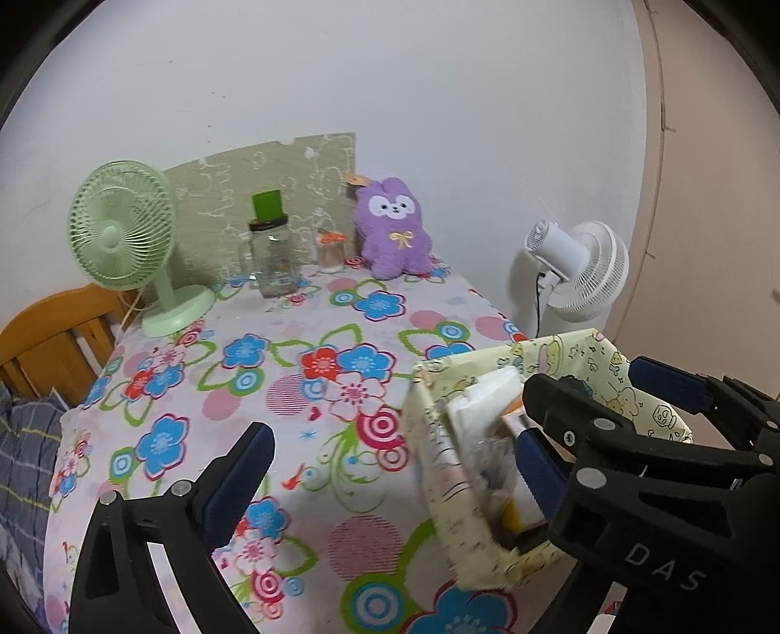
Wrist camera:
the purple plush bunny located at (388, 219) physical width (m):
0.119
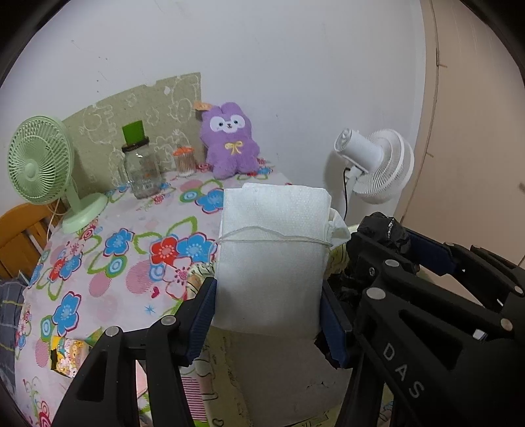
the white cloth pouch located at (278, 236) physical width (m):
0.061
